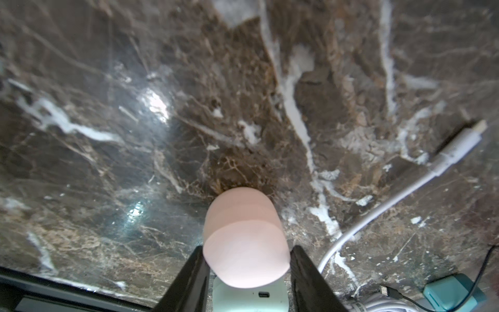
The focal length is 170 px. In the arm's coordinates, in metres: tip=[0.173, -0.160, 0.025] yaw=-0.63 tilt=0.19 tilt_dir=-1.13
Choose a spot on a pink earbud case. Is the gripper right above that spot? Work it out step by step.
Pink earbud case: at (244, 238)
Where the gripper would land: (247, 254)
Error right in the picture ≈ -0.002 m
Error up in the picture ≈ 0.023 m
Picture right, in the arm's axes = (cos(yaw), sin(yaw)) = (cos(-0.63), sin(-0.63)) = (0.808, -0.589)
Picture up, in the arm's axes = (-sin(yaw), cos(yaw)) = (0.589, 0.808)
Move = error right × picture right + error up × picture up = -0.002 × (0.808, -0.589) + 0.023 × (0.589, 0.808) = (0.012, 0.020) m
Goal = tip + move = (0.173, -0.160) + (0.012, 0.020) = (0.185, -0.140) m
Distance to move = √(0.012² + 0.020²) = 0.023 m
Lined up (within 0.02 m)? 0.023 ≥ 0.02, so no
